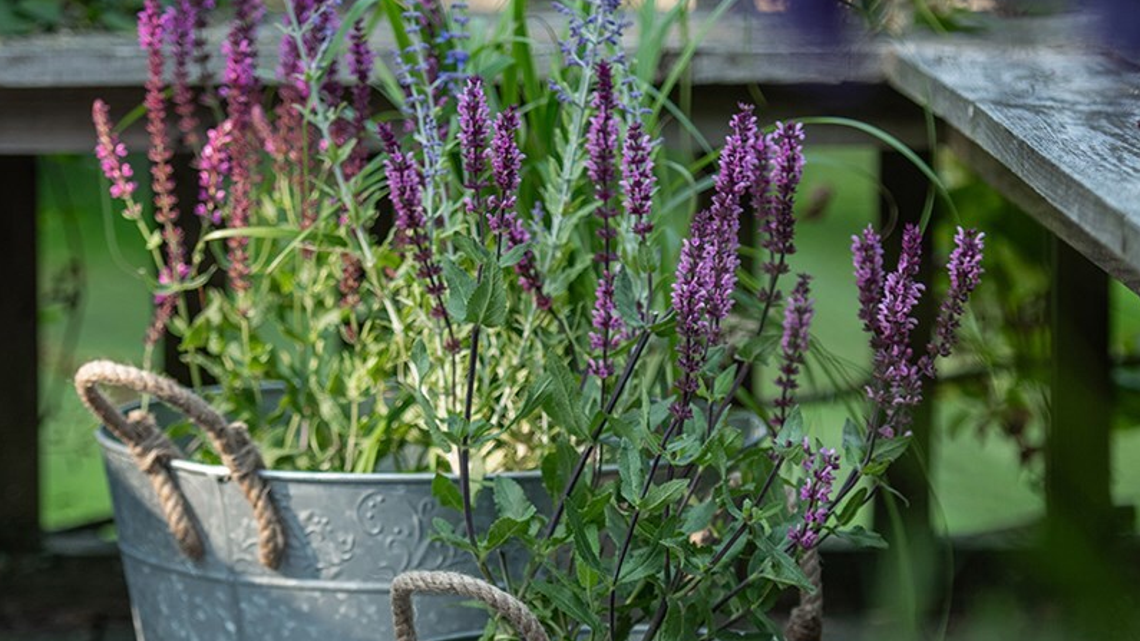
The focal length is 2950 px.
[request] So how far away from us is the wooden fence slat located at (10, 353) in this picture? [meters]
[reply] 2.66 meters.
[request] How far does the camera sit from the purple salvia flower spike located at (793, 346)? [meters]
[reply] 1.83 meters.
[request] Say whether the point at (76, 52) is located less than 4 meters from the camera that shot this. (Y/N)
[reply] Y.
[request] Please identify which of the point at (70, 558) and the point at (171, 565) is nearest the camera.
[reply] The point at (171, 565).
